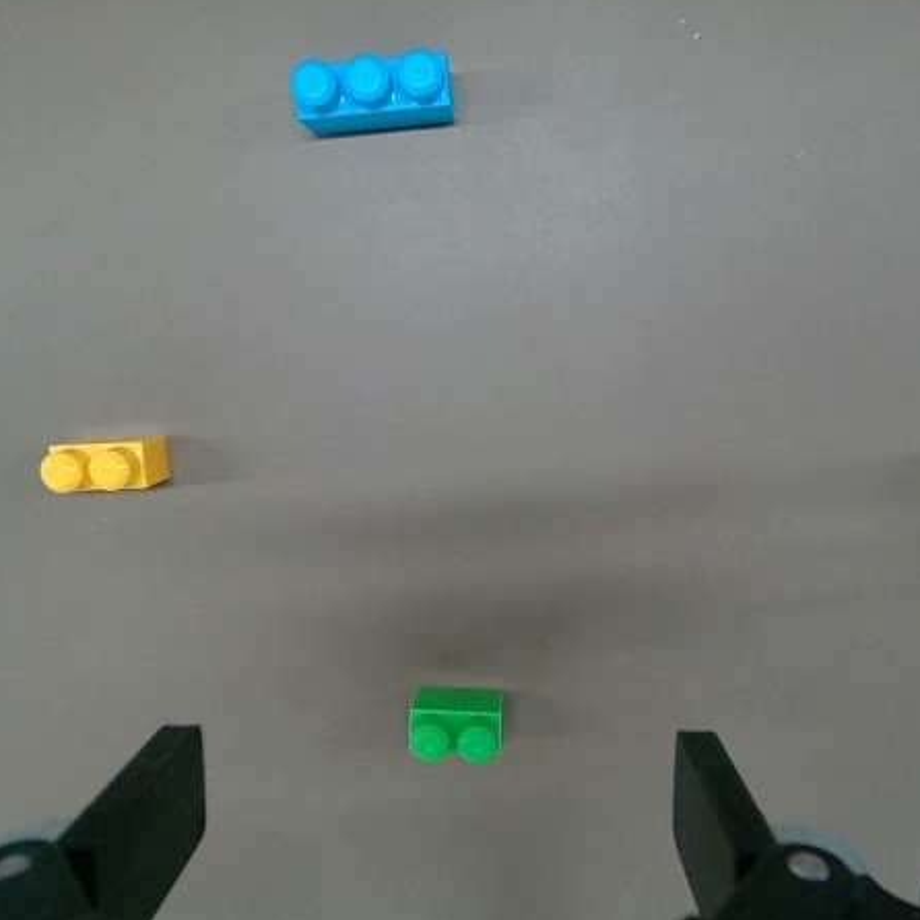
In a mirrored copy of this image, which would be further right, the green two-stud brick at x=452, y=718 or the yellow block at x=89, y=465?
the yellow block
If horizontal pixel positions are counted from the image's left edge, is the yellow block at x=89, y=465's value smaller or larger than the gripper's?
smaller
